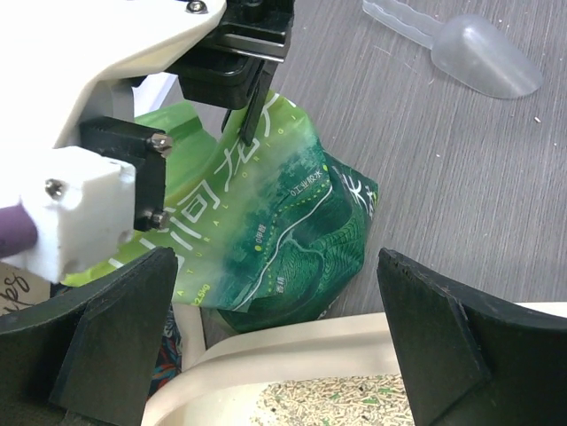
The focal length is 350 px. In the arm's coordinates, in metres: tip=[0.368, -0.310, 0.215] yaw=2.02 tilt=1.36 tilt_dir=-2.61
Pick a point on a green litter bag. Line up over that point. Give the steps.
Green litter bag: pixel (267, 232)
Spot straight below the gripper: (276, 257)
Error right in the image ≈ -0.042 m
Error up in the image ≈ 0.051 m
Image right, in the arm's axes = (cos(yaw), sin(yaw)) = (cos(2.02), sin(2.02)) = (-0.434, 0.901)
Image up, in the arm's axes = (-sin(yaw), cos(yaw)) = (-0.901, -0.434)
Move = error right * image right + error up * image up = -0.042 * (-0.434, 0.901) + 0.051 * (-0.901, -0.434) = (-0.028, -0.060) m
New position = tip + move = (0.368, -0.310) + (-0.028, -0.060) = (0.340, -0.370) m
Distance to move = sqrt((-0.028)^2 + (-0.060)^2) = 0.066 m
Lined up to begin with (within 0.02 m)? 0.066 >= 0.02, so no
